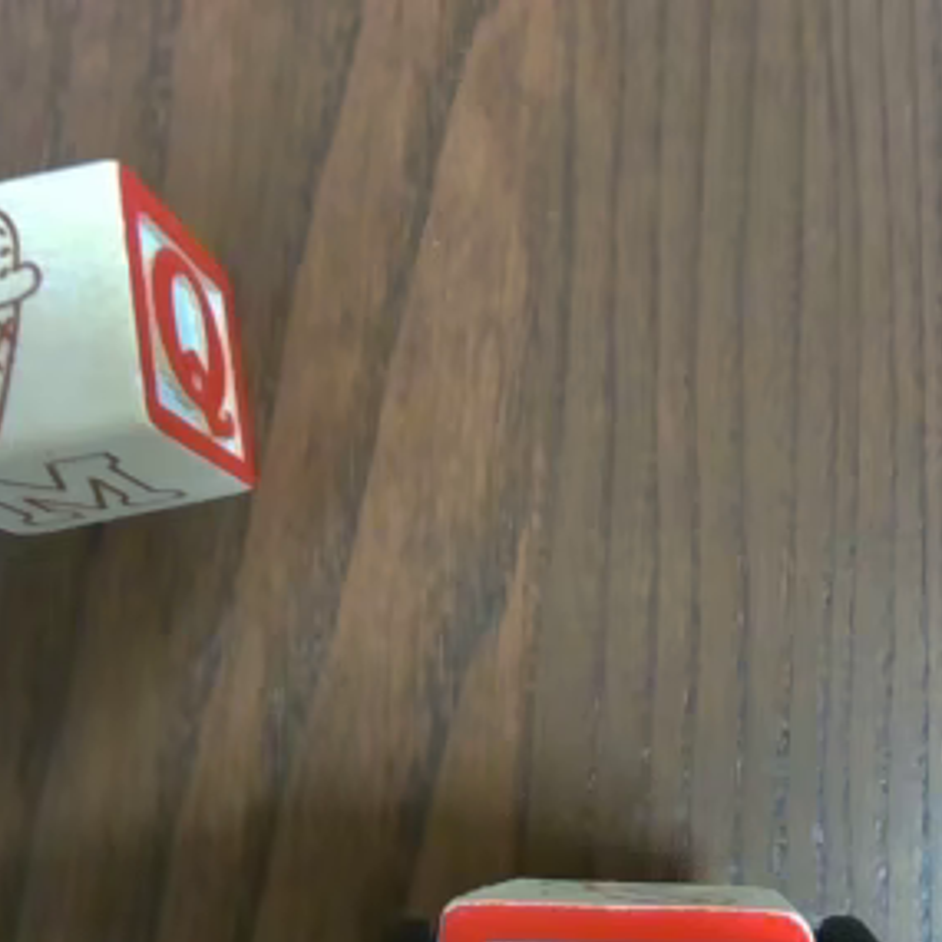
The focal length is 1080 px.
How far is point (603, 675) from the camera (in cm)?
12.8
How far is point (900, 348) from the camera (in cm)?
13.2
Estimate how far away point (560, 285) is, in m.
0.136
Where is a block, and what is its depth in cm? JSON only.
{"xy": [51, 385], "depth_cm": 10.6}
